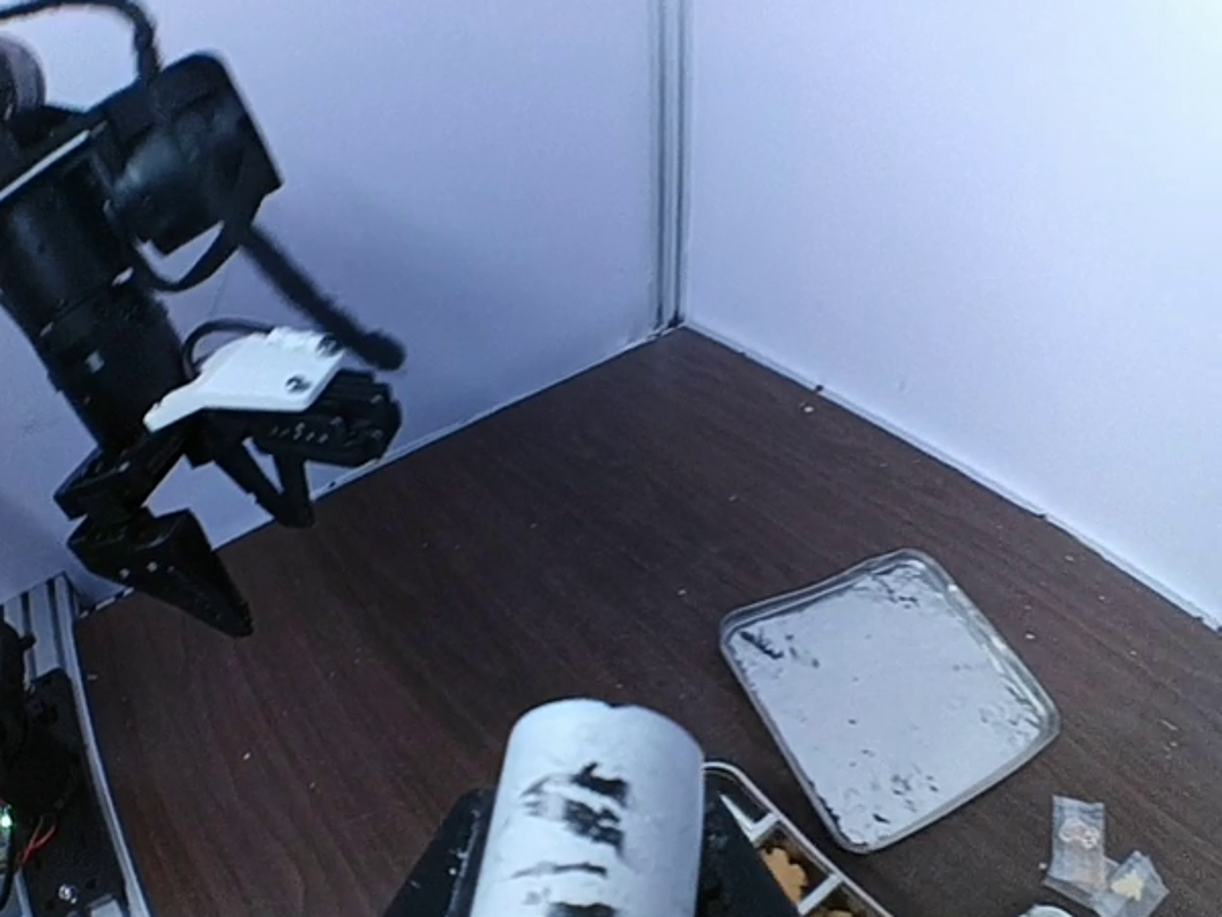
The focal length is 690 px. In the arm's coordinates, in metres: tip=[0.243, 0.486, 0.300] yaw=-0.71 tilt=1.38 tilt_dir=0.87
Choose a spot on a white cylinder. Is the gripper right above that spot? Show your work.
White cylinder: pixel (595, 830)
Where the gripper would land: (591, 819)
Gap right in the picture ≈ 0.002 m
Gap up in the picture ≈ -0.013 m
Picture right, in the arm's axes = (cos(yaw), sin(yaw)) = (cos(-0.71), sin(-0.71)) = (0.758, -0.652)
Picture up, in the arm's axes = (-sin(yaw), cos(yaw)) = (0.652, 0.758)
Move = gap right × picture right + gap up × picture up = 0.002 × (0.758, -0.652) + (-0.013) × (0.652, 0.758) = (-0.007, -0.011) m
New position = tip + move = (0.243, 0.486) + (-0.007, -0.011) = (0.236, 0.475) m
Distance to move = √((-0.007)² + (-0.011)²) = 0.013 m
Lined up (within 0.02 m)? 0.013 < 0.02, so yes
